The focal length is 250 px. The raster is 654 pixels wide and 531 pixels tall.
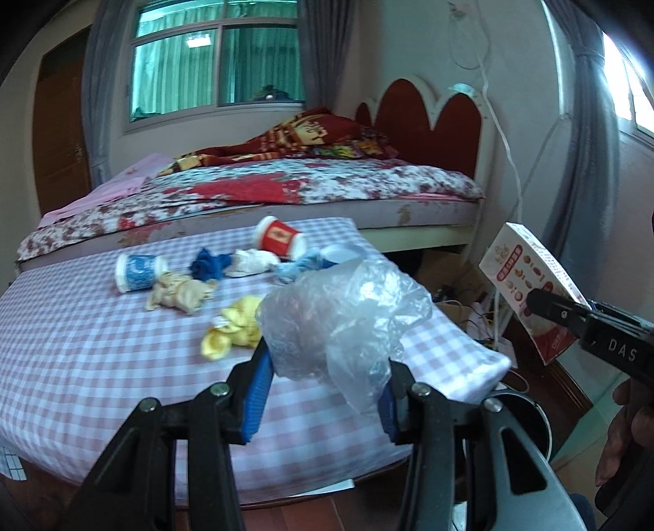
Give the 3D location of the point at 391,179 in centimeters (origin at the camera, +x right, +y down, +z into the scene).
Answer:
(24.4, -33.4, 77.2)

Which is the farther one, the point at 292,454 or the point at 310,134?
the point at 310,134

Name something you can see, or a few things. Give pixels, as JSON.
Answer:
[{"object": "crumpled clear plastic bag", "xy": [348, 319]}]

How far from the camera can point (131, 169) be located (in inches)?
49.13

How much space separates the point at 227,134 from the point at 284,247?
70.74 inches

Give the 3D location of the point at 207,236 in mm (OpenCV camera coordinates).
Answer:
(-264, -100, 547)

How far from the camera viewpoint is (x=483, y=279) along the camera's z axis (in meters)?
1.002

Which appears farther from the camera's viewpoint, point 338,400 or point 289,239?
point 289,239

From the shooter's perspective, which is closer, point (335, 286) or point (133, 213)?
point (335, 286)

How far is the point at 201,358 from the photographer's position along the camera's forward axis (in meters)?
0.257

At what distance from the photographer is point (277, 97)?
6.043 ft

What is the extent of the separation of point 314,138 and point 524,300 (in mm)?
1461

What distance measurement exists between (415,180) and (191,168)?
1152mm

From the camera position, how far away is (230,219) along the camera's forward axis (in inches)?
24.85

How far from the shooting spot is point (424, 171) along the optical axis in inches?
32.58

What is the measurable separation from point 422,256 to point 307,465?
3.365 feet

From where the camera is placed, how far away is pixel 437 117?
988 millimetres

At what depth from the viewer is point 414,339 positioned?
282 millimetres
